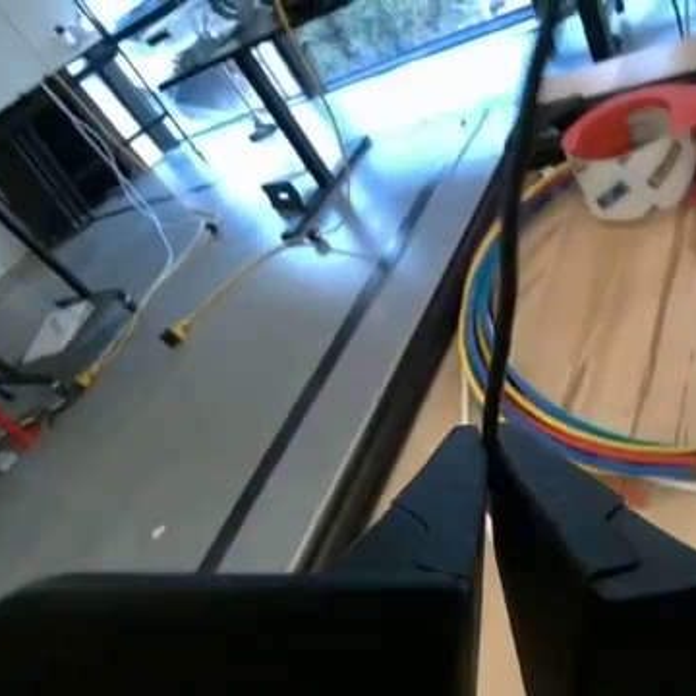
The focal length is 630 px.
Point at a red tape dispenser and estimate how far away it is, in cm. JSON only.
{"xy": [675, 142], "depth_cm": 40.2}
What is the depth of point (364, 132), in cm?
322.0
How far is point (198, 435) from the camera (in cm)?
201.4
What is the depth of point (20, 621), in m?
0.035
